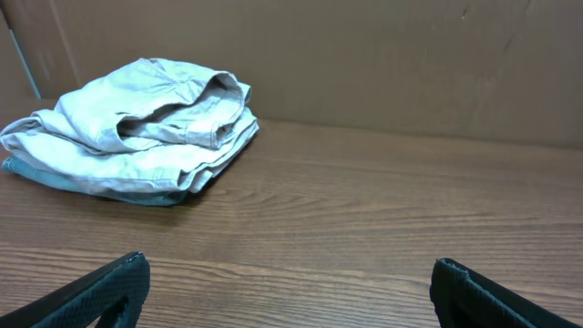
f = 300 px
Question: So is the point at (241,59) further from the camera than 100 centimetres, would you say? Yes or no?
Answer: No

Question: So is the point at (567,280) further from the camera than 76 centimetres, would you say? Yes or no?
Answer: No

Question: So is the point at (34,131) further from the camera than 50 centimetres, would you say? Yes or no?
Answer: No

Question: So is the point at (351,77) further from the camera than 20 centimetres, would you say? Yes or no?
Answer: Yes

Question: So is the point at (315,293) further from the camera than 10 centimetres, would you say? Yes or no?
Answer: Yes

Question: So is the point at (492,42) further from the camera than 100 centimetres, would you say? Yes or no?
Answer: No

